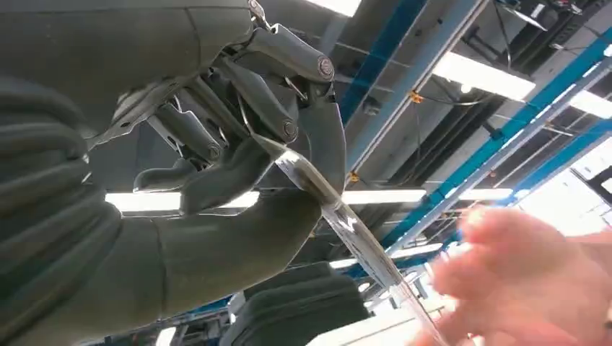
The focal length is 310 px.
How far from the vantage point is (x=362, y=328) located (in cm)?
34.6

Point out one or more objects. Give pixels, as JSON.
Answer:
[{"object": "thin clear plastic card", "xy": [339, 220]}]
